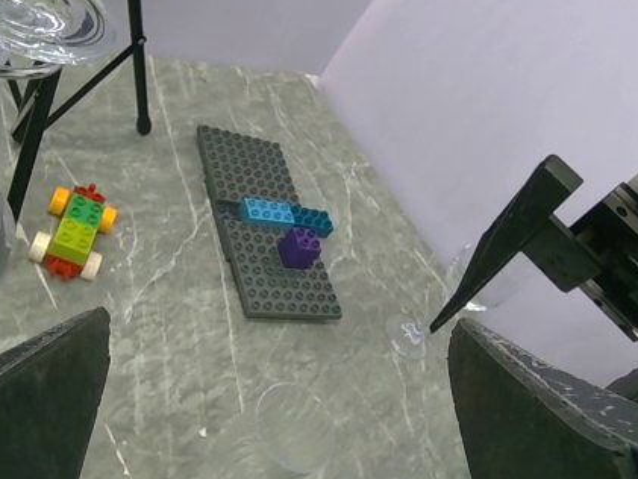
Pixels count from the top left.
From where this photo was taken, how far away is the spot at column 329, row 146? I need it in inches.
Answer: 38.4in
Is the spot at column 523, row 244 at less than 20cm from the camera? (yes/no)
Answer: no
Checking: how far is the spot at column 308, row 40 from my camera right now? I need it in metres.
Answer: 1.022m
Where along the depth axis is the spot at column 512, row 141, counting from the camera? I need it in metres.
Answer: 0.889m
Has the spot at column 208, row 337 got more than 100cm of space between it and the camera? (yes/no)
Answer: no
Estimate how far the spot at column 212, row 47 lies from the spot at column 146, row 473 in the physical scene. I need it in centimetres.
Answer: 65.5cm
